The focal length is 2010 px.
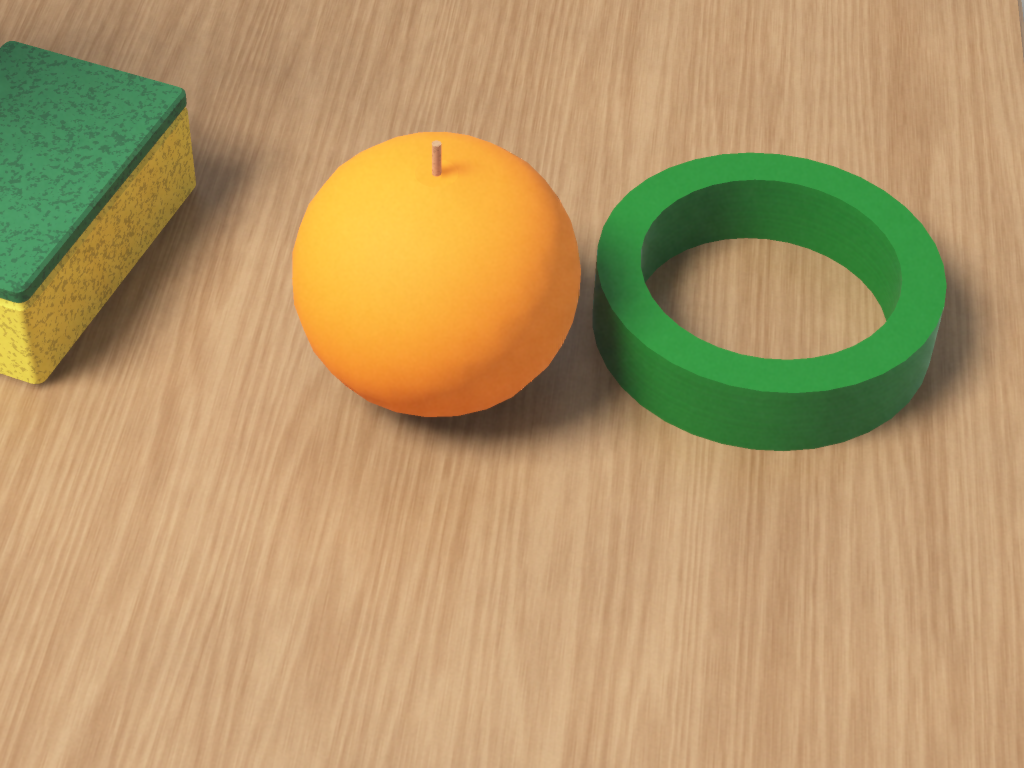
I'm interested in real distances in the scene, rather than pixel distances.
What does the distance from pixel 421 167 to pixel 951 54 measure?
0.246 metres

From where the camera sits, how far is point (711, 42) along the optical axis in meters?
0.696

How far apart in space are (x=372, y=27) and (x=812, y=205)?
0.177 meters

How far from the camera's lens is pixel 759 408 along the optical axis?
554mm

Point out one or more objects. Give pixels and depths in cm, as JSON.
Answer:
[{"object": "sponge", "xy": [78, 193], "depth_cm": 57.4}]

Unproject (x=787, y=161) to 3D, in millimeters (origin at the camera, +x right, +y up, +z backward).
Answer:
(84, 68, -616)

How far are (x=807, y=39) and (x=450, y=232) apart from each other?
0.228 meters

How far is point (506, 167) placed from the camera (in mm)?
541

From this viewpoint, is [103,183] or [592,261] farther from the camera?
[592,261]

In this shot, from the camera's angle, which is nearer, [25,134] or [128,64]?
[25,134]

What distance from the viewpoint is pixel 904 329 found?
1.861ft

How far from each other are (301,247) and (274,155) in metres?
0.114

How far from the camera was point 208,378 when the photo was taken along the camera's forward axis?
58.0 centimetres

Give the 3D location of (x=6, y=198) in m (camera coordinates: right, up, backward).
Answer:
(-0.144, 0.053, -0.572)

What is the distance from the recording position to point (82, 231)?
0.570m

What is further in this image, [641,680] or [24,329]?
[24,329]

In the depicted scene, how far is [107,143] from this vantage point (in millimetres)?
590

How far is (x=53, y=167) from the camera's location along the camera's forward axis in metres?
0.582
